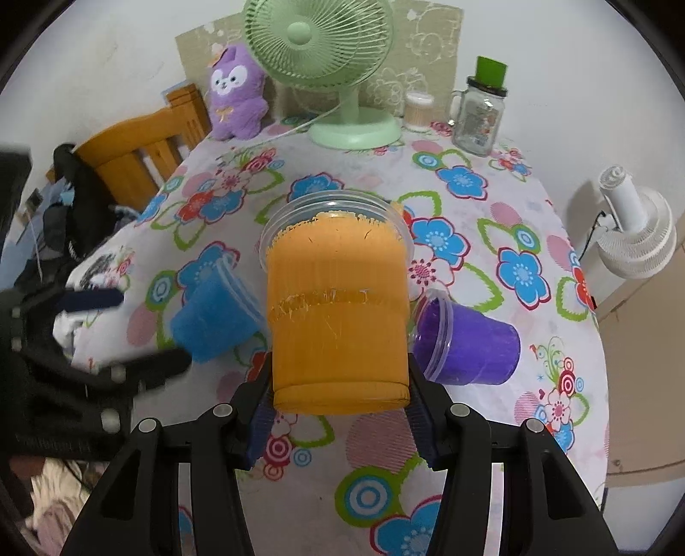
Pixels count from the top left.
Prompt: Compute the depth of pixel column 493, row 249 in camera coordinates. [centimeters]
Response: 28 cm.

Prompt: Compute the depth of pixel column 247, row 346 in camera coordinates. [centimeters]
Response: 23 cm.

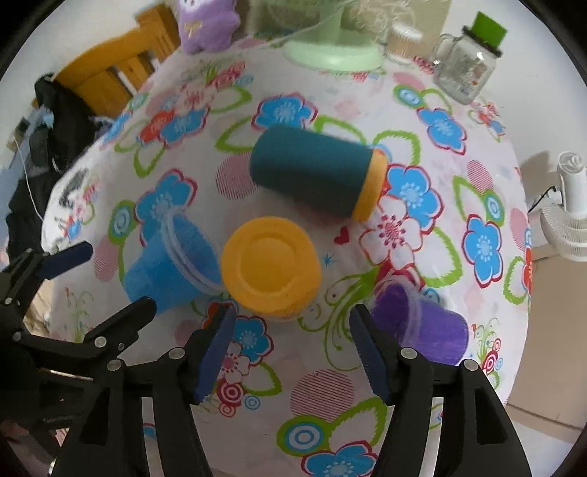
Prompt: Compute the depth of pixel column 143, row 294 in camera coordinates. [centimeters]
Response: 15 cm.

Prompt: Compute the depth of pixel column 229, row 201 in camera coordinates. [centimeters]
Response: 22 cm.

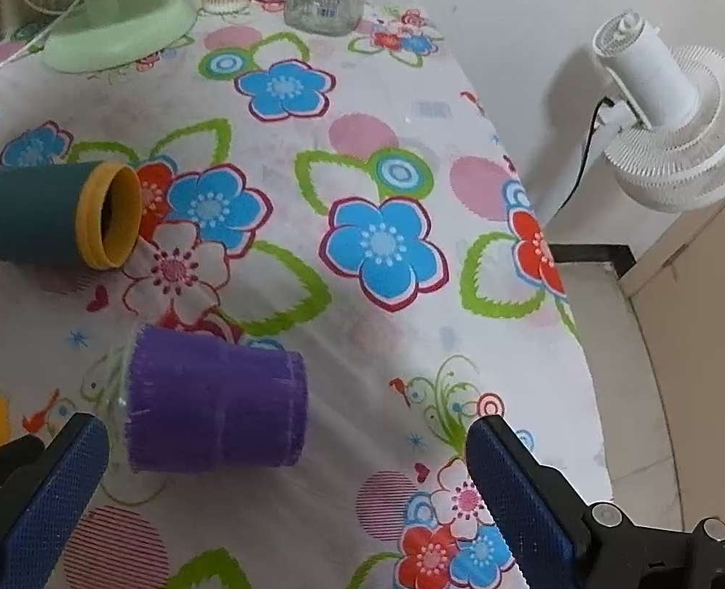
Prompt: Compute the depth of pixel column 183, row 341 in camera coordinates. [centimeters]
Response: 17 cm.

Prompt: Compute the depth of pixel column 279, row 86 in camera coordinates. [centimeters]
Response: 35 cm.

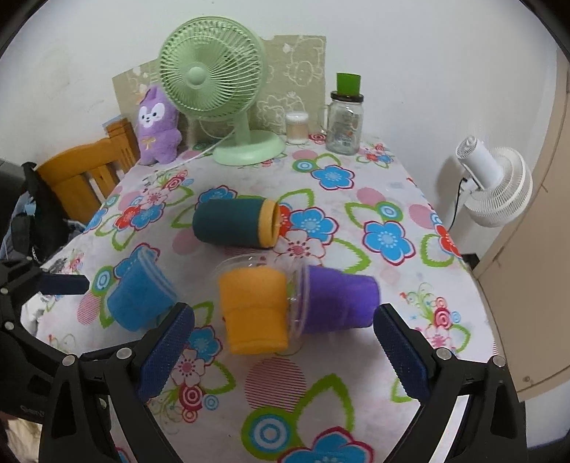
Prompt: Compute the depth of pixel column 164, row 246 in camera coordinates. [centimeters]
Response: 31 cm.

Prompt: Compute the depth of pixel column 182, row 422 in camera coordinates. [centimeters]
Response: 14 cm.

